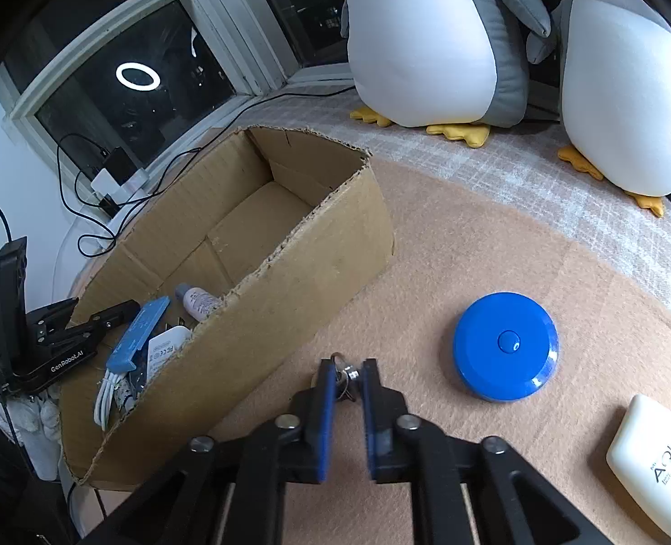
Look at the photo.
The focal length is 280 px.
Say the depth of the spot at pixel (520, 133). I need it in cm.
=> 18.8
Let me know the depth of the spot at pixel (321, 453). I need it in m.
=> 0.066
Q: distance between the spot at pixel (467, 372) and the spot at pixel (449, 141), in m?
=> 0.193
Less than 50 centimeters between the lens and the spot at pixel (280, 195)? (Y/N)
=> Y
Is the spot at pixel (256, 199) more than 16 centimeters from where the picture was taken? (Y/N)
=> Y
